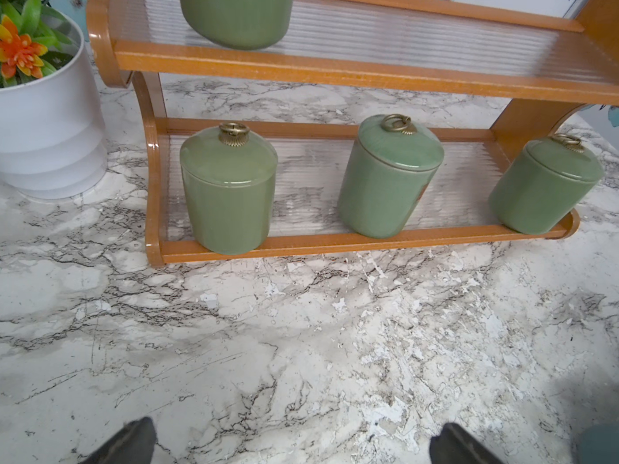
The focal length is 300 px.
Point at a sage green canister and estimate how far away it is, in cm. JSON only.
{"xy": [229, 159], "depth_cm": 21.8}
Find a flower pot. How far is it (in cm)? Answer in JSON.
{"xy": [31, 128], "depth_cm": 22.7}
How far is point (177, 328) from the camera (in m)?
0.258
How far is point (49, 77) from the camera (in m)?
0.215
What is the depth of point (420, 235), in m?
0.325
